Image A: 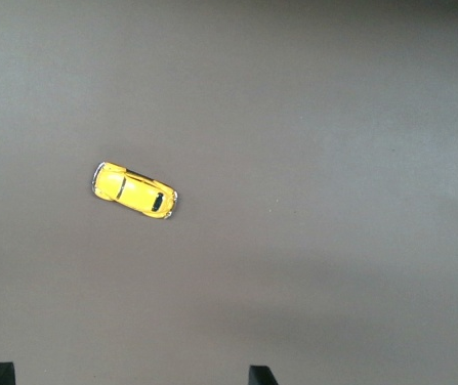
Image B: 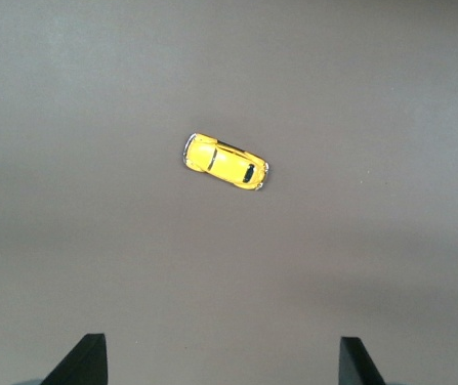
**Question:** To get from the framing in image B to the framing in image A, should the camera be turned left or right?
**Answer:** right

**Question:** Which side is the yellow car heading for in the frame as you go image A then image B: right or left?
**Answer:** right

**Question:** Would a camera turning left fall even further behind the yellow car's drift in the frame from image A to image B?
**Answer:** yes

